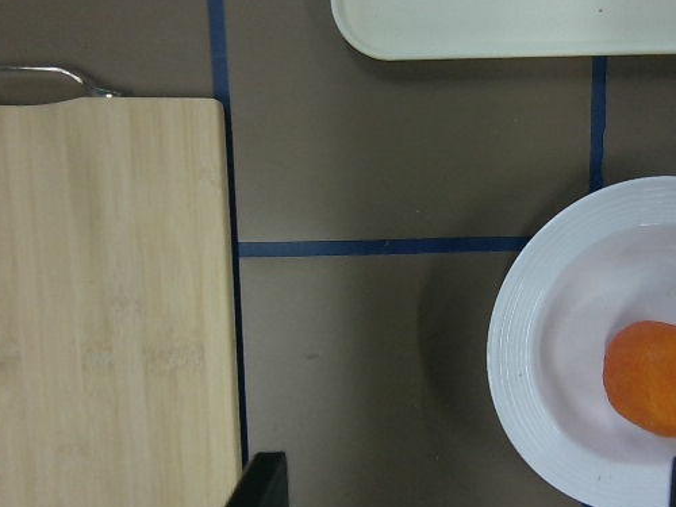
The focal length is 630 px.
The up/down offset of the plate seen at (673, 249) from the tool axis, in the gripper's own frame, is 0.035 m up.
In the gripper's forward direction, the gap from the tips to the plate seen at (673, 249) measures 0.256 m.
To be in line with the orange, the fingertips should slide 0.130 m to the right.
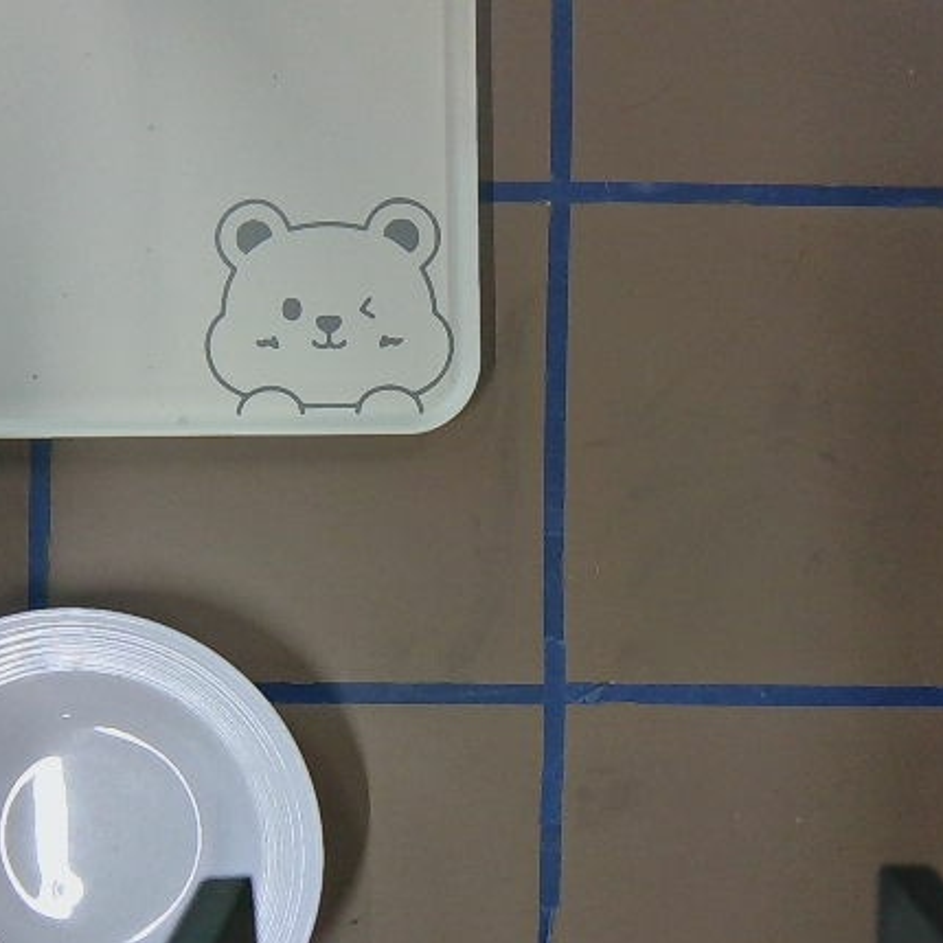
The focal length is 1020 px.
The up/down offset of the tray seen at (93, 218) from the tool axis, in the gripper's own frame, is 0.167 m up.
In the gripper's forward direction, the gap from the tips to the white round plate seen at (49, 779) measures 0.310 m.
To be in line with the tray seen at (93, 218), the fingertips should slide 0.198 m to the left.
